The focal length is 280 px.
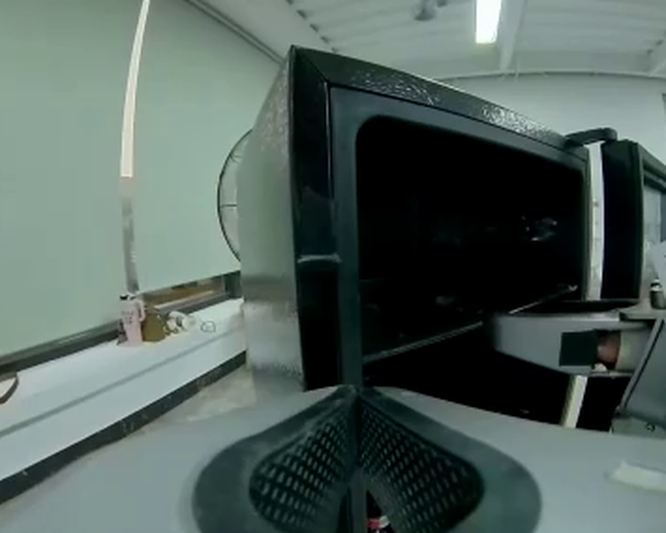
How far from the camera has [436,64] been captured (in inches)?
113.15

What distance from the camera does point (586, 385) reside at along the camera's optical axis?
0.904 ft

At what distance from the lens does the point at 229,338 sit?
1.75m

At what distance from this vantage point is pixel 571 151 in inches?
9.39

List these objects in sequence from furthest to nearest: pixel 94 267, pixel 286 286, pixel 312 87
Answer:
1. pixel 94 267
2. pixel 286 286
3. pixel 312 87

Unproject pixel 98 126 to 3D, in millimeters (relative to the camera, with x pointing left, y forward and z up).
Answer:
(1233, 1146, 707)

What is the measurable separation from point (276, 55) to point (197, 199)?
1711 mm

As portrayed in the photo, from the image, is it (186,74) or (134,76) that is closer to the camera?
(134,76)

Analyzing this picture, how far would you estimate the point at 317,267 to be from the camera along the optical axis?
13.9 centimetres

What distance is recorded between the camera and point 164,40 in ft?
4.40

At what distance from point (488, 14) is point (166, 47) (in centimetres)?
234.2

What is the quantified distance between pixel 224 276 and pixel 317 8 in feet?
8.36

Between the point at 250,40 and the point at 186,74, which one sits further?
the point at 250,40

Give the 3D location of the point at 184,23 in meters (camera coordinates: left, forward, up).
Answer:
(1.037, 1.429, 1.632)

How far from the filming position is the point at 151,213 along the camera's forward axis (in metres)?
1.51

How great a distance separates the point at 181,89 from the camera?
5.064 ft

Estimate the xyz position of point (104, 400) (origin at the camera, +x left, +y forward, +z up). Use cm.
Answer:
(102.6, 102.3, -60.8)

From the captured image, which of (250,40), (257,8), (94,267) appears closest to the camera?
(94,267)

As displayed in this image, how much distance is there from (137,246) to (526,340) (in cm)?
181.1

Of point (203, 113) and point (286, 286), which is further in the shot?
point (203, 113)

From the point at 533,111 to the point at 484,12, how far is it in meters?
1.65

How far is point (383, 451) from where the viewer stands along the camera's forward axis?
92 millimetres

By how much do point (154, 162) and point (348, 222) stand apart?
71.75 inches
